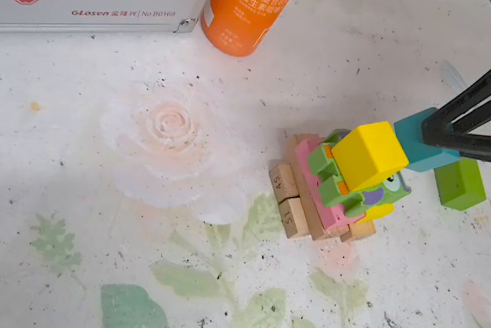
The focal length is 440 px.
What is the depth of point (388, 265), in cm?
36.7
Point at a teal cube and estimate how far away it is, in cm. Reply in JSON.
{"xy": [428, 156], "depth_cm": 29.2}
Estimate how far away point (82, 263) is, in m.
0.253
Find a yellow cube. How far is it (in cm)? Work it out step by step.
Position in the image: (371, 156)
Edge pixels: (339, 169), (398, 140)
Size in the image = sqrt((398 - 339)**2 + (169 - 140)**2) = 66 px
Actual size ~ 4.1 cm
Depth = focal length * actual size / size in the image = 440 * 4.1 / 66 = 27.3 cm
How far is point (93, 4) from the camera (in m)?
0.292
